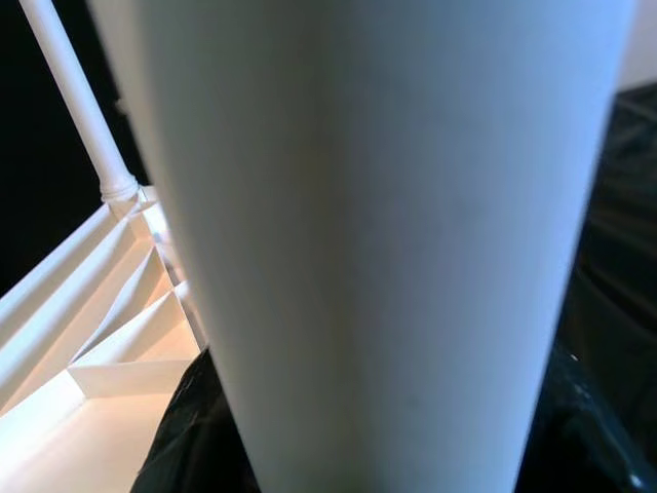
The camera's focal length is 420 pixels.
Query: What distance is the spot at (x=508, y=310) from the camera at? (Unit: millimeters) Number only.
Result: 56
Query: What distance is the spot at (x=516, y=463) from the camera at? (Unit: millimeters) Number only.
Result: 63
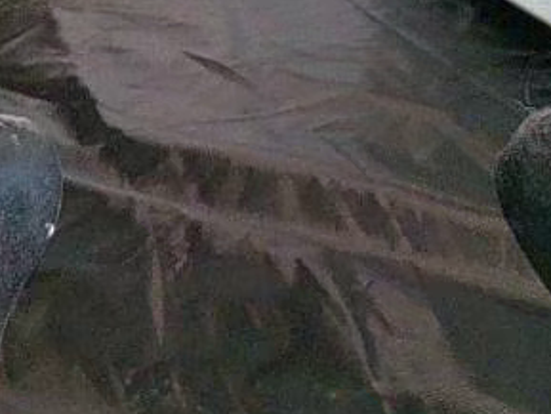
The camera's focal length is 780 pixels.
Query: What distance is the spot at (x=294, y=130) from the camera at? (Unit: millimeters) Number only.
Result: 359
Query: What distance is the spot at (x=52, y=220) from the camera at? (Unit: millimeters) Number only.
Result: 97
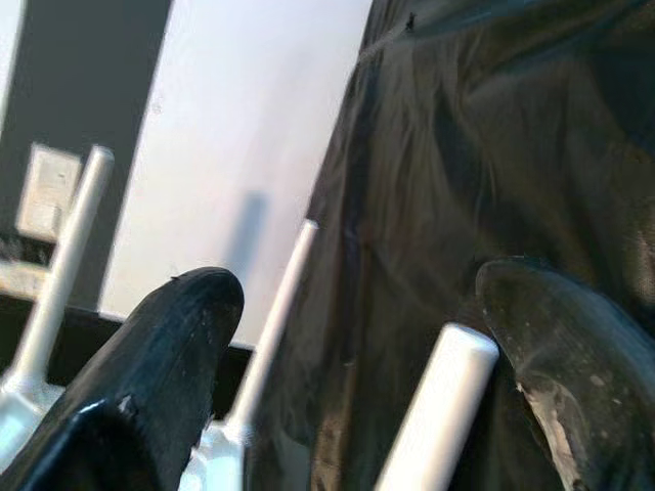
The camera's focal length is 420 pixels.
Query: What distance is the spot at (x=159, y=392) from the camera at? (Unit: millimeters) Number only.
Result: 60
Query: What distance is the spot at (x=280, y=163) from the camera at? (Unit: millimeters) Number only.
Result: 809
